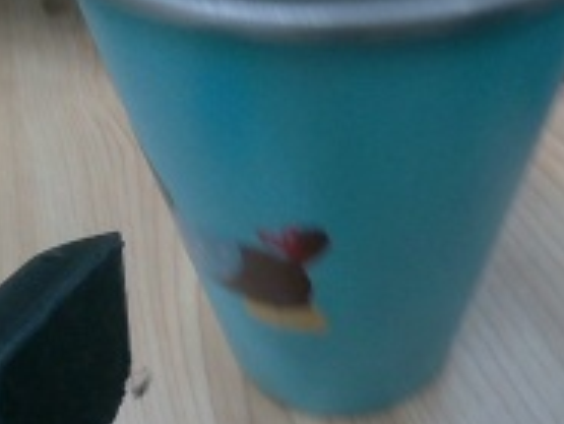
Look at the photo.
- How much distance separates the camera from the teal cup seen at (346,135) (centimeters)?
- About 8.1 centimeters.
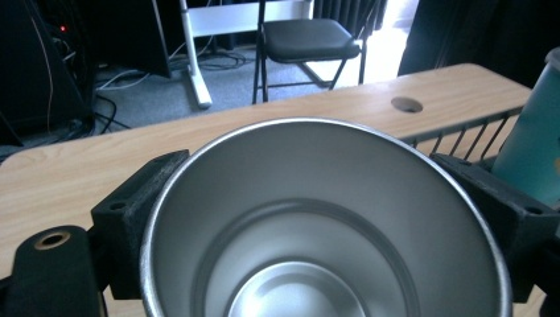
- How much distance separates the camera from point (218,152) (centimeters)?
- About 7.3 centimeters.
